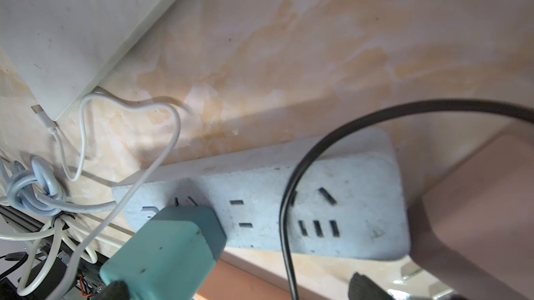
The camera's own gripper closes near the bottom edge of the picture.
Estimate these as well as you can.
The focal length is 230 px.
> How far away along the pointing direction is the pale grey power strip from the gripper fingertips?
0.9 centimetres
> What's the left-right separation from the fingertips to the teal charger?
3.2 centimetres left
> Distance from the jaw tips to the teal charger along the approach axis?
0.6 centimetres
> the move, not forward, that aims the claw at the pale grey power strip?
4.1 centimetres right; 3.4 centimetres up
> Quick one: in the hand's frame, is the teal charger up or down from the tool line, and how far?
1.1 centimetres up
